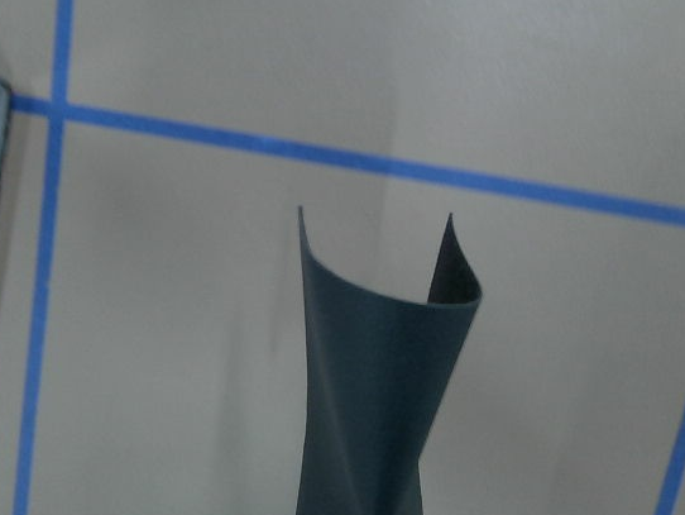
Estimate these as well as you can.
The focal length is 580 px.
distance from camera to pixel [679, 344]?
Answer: Roughly 33.8 centimeters from the viewpoint.
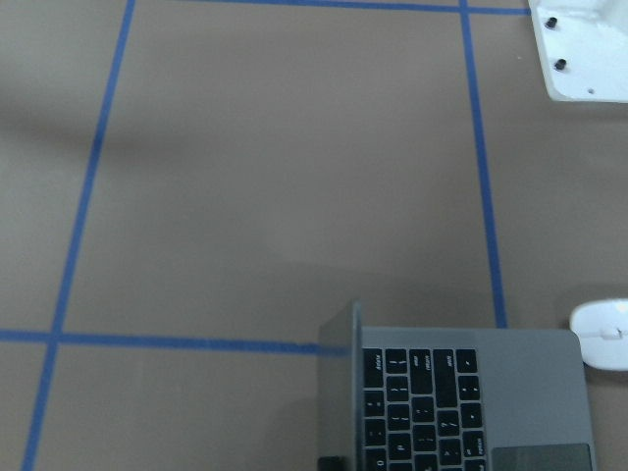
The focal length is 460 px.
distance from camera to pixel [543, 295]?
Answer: Roughly 41.6 centimeters from the viewpoint.
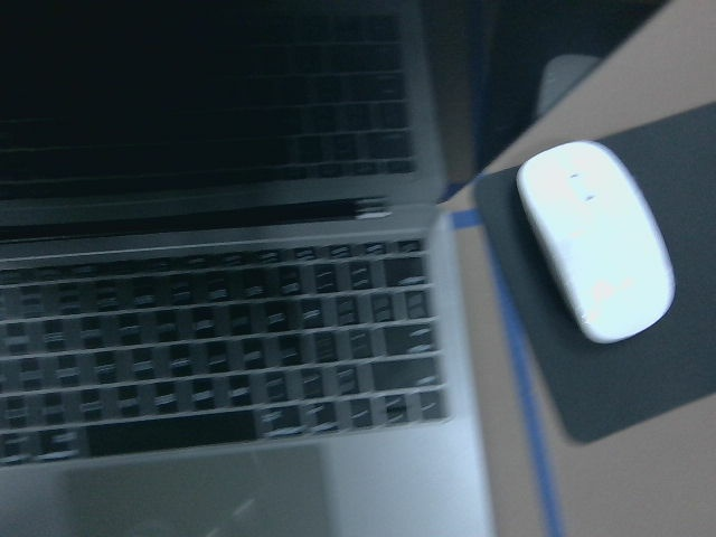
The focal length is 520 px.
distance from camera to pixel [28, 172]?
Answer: Roughly 28.7 centimeters from the viewpoint.
